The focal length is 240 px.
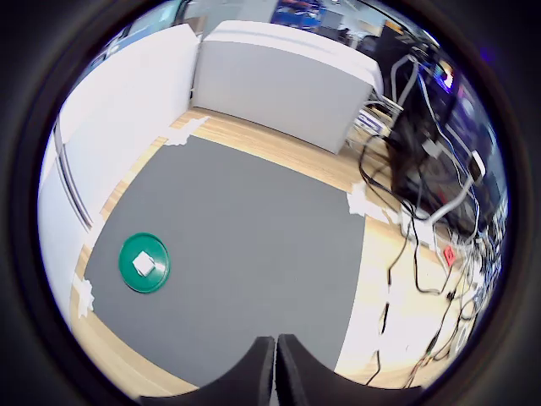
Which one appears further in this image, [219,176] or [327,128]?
[327,128]

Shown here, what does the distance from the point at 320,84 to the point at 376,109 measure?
1.540 feet

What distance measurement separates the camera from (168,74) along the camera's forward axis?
313 mm

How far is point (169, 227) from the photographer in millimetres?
308

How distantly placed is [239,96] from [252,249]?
1.001 ft

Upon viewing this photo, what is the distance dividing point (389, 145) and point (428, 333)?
497mm

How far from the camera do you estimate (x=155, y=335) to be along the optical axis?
0.21m

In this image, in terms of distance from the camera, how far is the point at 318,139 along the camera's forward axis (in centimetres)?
46.0

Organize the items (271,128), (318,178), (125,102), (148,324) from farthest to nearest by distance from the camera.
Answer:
(271,128) → (318,178) → (125,102) → (148,324)

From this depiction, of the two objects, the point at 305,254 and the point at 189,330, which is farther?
the point at 305,254

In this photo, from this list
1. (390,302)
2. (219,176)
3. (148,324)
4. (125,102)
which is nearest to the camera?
(148,324)

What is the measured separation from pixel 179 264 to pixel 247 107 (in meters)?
0.33

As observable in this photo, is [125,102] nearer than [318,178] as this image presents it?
Yes

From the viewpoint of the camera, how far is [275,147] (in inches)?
17.57

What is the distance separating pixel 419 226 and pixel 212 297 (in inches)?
15.86

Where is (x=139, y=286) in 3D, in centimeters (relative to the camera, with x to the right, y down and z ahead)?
(-17.4, 10.0, 24.3)

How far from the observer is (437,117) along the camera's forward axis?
0.28m

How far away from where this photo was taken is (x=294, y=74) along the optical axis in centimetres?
35.6

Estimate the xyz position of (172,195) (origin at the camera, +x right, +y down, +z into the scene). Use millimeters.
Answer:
(-154, -21, 338)

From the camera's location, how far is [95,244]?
9.98 inches

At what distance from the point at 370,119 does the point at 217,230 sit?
56.4 cm

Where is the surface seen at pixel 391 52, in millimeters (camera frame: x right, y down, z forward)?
(283, -374, 329)

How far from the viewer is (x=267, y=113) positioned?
1.470 ft
